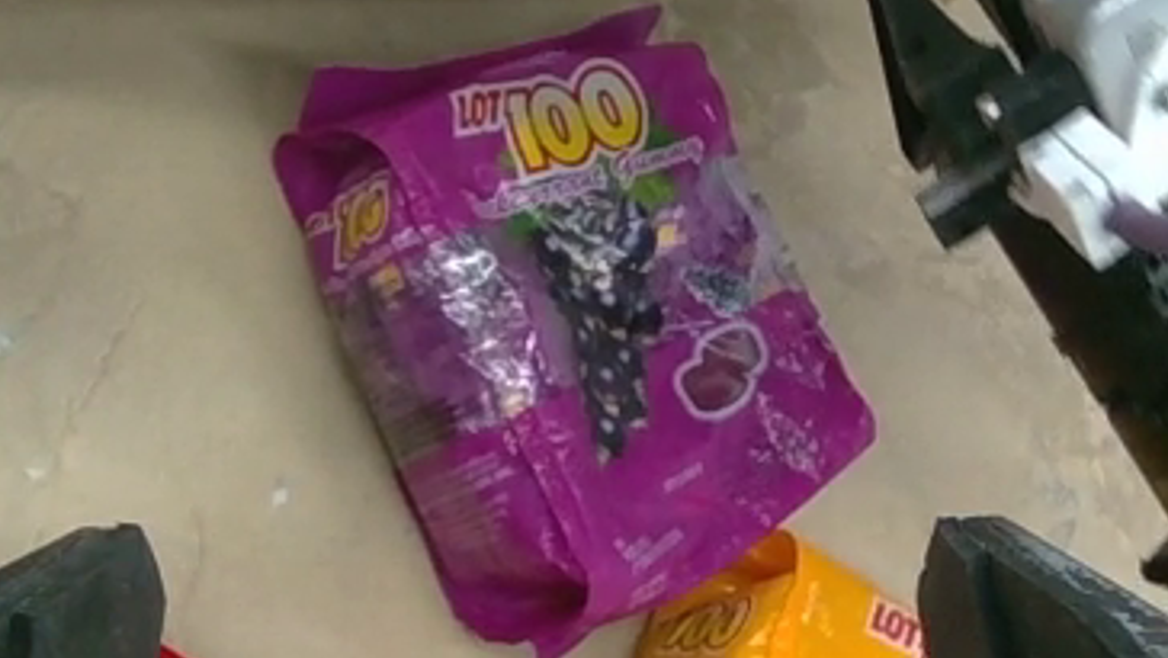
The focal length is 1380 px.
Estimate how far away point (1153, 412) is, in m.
0.327
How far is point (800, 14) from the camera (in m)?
0.558
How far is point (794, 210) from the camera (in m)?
0.529
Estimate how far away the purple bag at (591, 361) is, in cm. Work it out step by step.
Actual span ≈ 16.2 cm
Opposite edges: (453, 61), (693, 583)
Span in pixels = √((693 − 453)² + (583 − 61)²) = 575 px
Depth = focal length × actual span ÷ span in pixels = 1380 × 16.2 ÷ 575 = 38.9 cm
